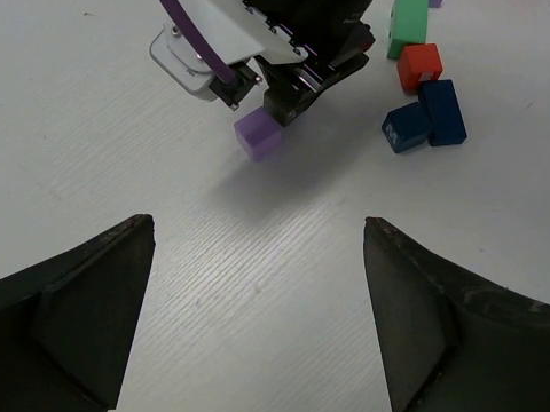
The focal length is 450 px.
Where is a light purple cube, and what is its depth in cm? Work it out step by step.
Position in the image: (259, 132)
Opposite edges: (246, 116), (273, 152)
Apparent span = sqrt((273 - 246)^2 + (152 - 116)^2) = 45 px
True span: about 3.9 cm
Distance from the camera = focal length * true span / apparent span = 450 * 3.9 / 45 = 39.0 cm
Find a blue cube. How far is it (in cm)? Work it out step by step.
Position in the image: (407, 126)
Opposite edges: (387, 136), (426, 117)
Apparent span = sqrt((426 - 387)^2 + (136 - 117)^2) = 43 px
True span: about 3.6 cm
Distance from the camera = focal length * true span / apparent span = 450 * 3.6 / 43 = 37.7 cm
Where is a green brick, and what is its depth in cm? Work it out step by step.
Position in the image: (409, 23)
Opposite edges: (391, 23), (426, 27)
Apparent span = sqrt((426 - 391)^2 + (27 - 23)^2) = 35 px
True span: about 3.3 cm
Distance from the camera = focal length * true span / apparent span = 450 * 3.3 / 35 = 42.4 cm
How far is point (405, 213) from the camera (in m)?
0.383
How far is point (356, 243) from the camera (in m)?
0.375
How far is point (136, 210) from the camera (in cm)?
38.8
